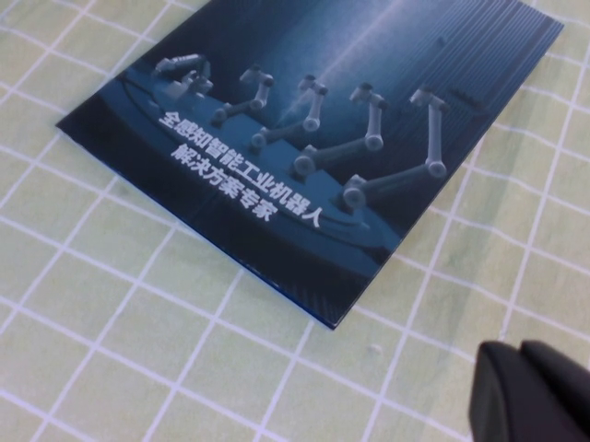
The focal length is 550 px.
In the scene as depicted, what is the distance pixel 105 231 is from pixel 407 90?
21.6 centimetres

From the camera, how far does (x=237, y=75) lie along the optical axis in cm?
37.1

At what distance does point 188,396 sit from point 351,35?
0.269 meters

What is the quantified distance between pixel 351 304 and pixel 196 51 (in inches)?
8.03

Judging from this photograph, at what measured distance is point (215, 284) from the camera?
12.05 inches

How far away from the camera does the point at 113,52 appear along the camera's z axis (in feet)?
1.235

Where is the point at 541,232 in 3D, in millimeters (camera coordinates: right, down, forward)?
(150, -2, 334)

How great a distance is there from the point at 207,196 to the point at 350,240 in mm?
88

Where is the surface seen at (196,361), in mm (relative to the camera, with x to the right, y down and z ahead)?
(-48, 65, 287)

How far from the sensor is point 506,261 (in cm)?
32.4

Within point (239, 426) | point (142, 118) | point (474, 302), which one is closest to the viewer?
point (239, 426)

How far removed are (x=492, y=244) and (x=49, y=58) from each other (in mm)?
308

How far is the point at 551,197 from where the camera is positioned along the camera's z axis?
0.345 meters

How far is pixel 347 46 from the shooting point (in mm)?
390

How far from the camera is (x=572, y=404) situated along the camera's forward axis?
3.36 inches

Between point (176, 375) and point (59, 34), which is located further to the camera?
point (59, 34)

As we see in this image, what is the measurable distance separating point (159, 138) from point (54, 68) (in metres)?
0.091

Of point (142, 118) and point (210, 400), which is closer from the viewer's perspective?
point (210, 400)

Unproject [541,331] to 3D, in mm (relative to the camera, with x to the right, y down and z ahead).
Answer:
(137, 52, 305)

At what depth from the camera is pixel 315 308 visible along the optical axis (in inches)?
11.89

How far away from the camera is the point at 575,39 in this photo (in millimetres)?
409

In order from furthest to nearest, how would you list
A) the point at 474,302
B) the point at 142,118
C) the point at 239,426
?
the point at 142,118 → the point at 474,302 → the point at 239,426

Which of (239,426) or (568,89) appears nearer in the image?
(239,426)
